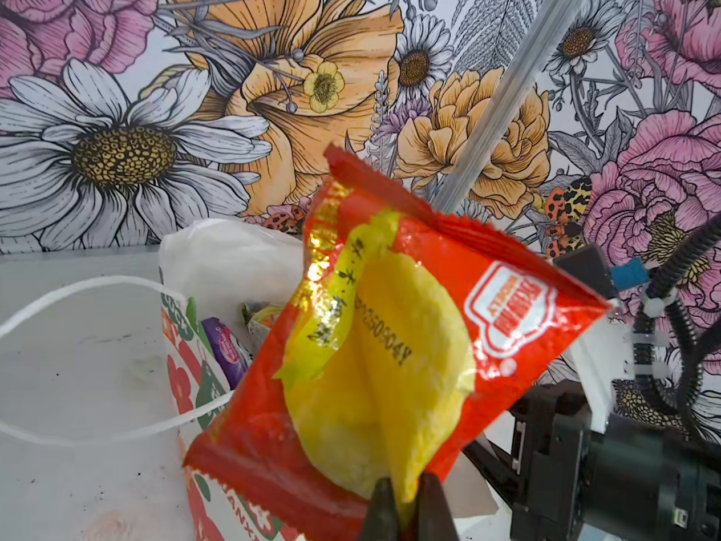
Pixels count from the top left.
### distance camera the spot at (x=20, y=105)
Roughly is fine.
The depth is 0.43 m.

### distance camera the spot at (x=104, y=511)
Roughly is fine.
The depth is 0.38 m.

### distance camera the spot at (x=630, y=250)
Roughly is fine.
The depth is 0.54 m.

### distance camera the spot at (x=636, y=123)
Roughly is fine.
The depth is 0.52 m.

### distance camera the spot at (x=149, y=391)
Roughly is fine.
The depth is 0.46 m.

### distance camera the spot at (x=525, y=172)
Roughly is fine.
The depth is 0.68 m.

